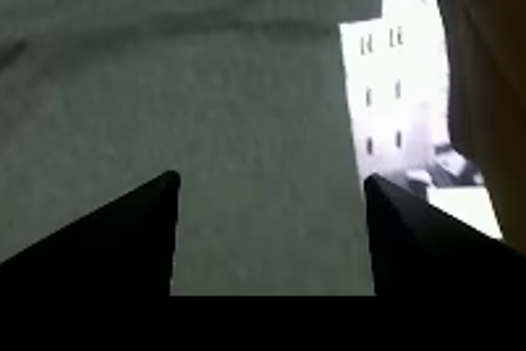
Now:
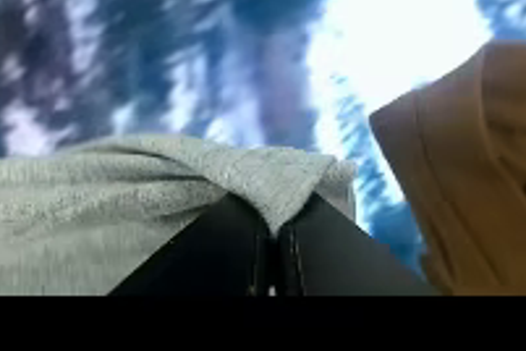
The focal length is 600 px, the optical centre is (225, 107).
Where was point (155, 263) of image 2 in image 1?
on the gripper
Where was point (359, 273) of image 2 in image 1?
on the gripper
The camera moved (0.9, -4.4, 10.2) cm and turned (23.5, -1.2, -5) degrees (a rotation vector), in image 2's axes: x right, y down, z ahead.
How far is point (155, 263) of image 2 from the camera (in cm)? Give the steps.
Match in image 1: it moves with the camera, so can't triangulate
Estimated depth ≈ 11.4 cm
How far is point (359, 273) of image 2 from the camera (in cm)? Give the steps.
Match in image 1: it moves with the camera, so can't triangulate
Estimated depth ≈ 11.0 cm
